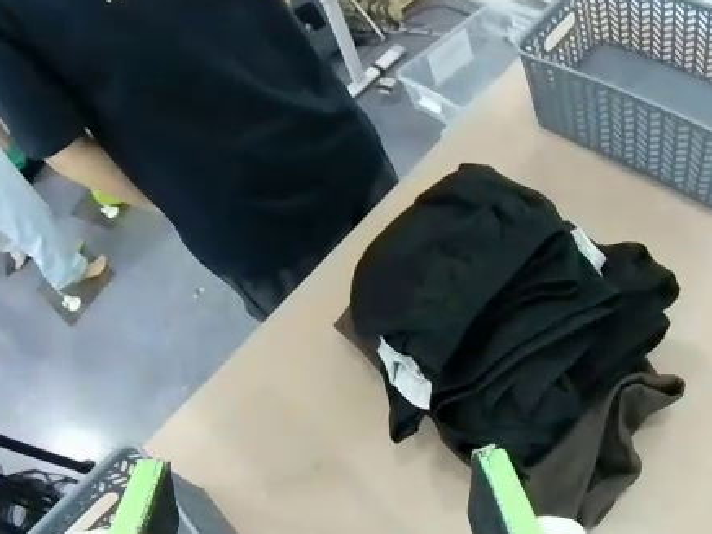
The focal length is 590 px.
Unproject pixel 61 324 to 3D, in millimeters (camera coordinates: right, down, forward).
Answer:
(-1190, 231, 2166)

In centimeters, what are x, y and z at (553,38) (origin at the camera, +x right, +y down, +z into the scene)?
(27.3, -31.2, 73.5)

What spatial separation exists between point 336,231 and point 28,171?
275.1 centimetres

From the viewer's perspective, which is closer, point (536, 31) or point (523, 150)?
point (536, 31)

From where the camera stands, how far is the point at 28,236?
1882mm

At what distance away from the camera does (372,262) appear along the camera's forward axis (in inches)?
21.83

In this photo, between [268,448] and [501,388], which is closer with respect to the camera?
[501,388]

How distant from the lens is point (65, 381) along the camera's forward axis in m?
2.00

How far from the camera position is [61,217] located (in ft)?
8.45

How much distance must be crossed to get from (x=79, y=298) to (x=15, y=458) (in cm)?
69.7

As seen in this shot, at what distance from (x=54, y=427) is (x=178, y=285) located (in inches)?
27.83

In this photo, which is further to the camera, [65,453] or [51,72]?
[65,453]

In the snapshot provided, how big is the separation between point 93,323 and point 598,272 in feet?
6.74

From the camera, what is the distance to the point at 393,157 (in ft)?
6.72

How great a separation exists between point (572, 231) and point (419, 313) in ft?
0.50

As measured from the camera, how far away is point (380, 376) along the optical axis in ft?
2.07

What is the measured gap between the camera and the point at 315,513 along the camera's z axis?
567 mm

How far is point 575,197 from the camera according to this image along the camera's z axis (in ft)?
2.19

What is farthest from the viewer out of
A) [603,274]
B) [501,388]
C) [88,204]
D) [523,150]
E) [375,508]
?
[88,204]

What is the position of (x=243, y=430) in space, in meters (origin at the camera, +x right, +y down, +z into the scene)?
(-0.128, 0.188, 0.649)

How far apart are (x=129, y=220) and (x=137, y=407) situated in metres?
0.90

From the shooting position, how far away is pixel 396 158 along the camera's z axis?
2.04 m

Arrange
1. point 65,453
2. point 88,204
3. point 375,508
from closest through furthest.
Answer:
point 375,508
point 65,453
point 88,204
